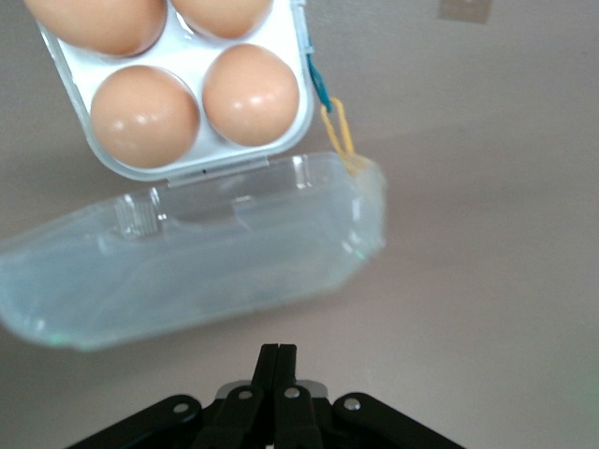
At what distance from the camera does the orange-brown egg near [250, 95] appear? Roughly 14.6 centimetres from the viewpoint.
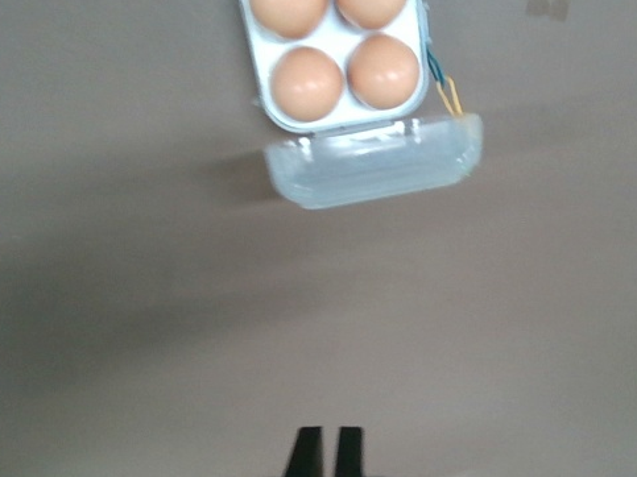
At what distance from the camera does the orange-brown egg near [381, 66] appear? Roughly 28.6 centimetres from the viewpoint.
